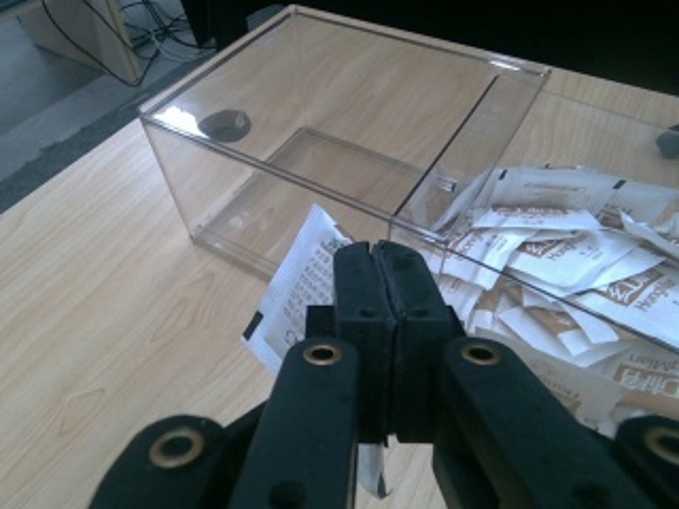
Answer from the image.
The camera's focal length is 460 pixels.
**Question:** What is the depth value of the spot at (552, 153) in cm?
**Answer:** 29.9

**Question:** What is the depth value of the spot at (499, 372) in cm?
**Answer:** 6.9

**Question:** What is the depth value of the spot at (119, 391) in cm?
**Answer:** 26.8

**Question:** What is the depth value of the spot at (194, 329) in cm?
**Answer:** 29.3

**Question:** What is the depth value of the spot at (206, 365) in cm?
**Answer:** 27.8

